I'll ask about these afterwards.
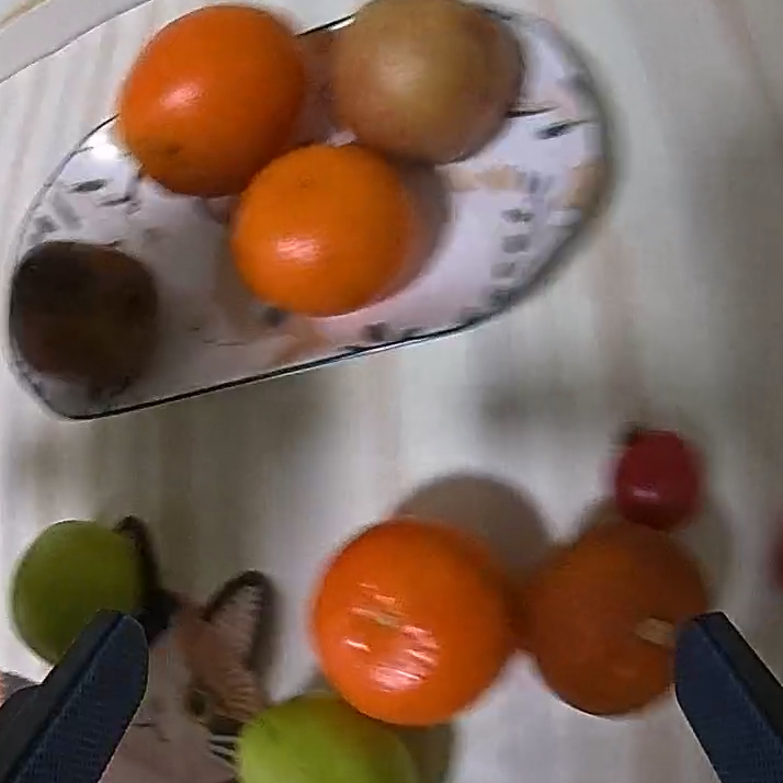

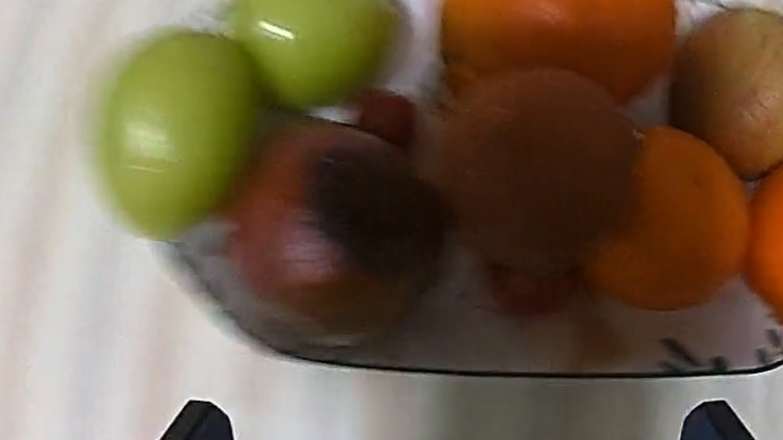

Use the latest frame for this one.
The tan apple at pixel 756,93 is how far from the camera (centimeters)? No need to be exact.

20cm

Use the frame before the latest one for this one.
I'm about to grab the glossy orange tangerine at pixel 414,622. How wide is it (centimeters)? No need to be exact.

6cm

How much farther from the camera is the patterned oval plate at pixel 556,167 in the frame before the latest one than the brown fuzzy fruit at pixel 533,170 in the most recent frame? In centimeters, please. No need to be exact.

7cm

